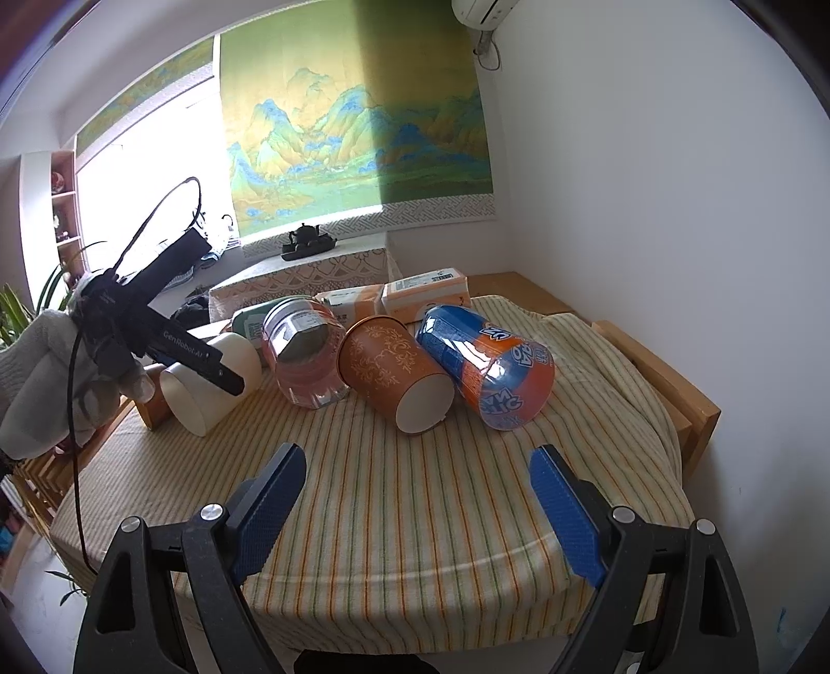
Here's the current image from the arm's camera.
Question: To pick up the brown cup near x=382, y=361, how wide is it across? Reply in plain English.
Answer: roughly 0.055 m

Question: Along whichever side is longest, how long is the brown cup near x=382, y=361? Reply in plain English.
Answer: About 0.105 m.

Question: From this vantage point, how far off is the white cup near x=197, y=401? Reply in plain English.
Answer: I'd estimate 0.232 m.

